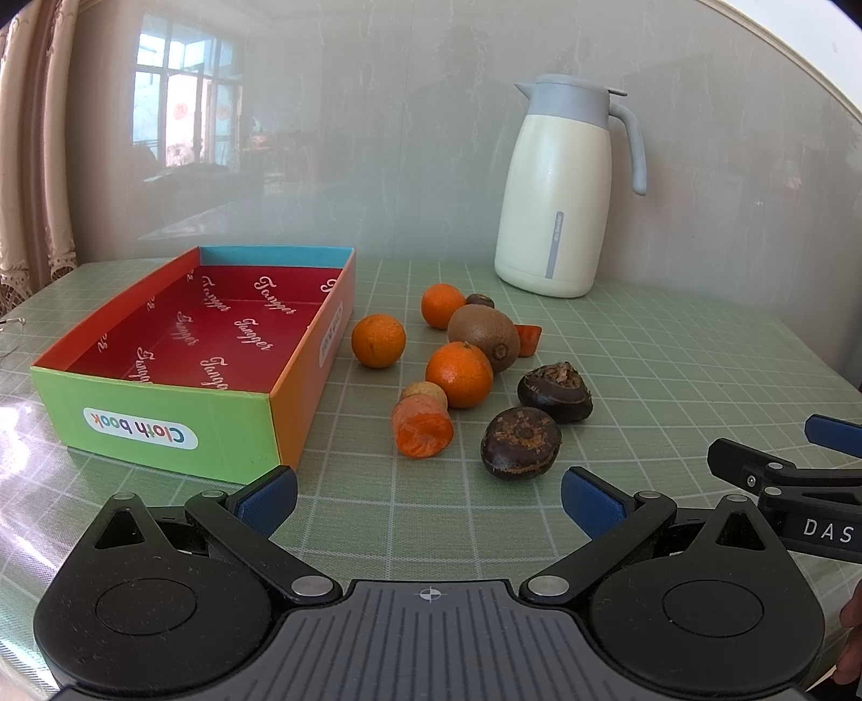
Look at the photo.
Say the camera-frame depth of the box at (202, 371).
25.5 centimetres
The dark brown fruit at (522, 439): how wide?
4.0 centimetres
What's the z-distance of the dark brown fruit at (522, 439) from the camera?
19.6 centimetres
